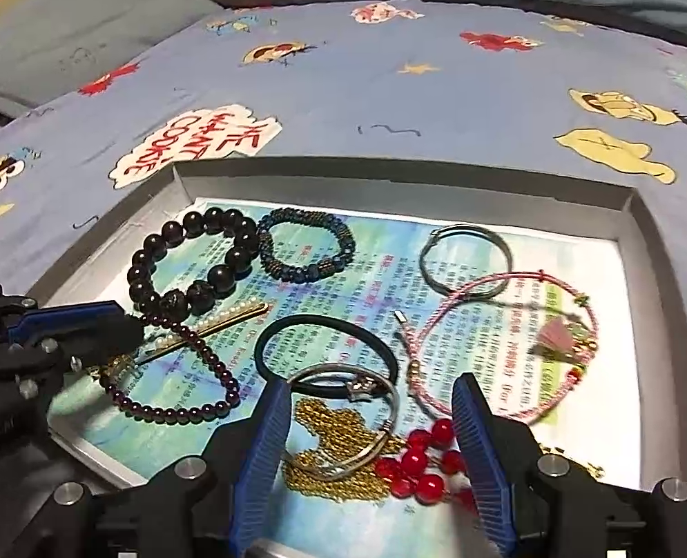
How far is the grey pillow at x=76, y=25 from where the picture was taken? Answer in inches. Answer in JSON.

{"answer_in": 26.5}

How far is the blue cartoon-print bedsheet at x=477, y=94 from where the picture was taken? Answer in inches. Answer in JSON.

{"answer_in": 14.6}

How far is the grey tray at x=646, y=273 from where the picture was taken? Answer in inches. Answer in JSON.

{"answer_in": 5.9}

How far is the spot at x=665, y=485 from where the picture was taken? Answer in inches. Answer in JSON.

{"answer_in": 2.4}

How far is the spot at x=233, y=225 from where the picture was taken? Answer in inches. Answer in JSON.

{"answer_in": 9.5}

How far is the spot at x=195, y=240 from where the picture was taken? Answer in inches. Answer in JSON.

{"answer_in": 9.8}

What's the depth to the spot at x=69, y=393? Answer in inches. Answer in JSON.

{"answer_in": 6.8}

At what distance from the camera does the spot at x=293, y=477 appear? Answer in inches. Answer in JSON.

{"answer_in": 5.2}

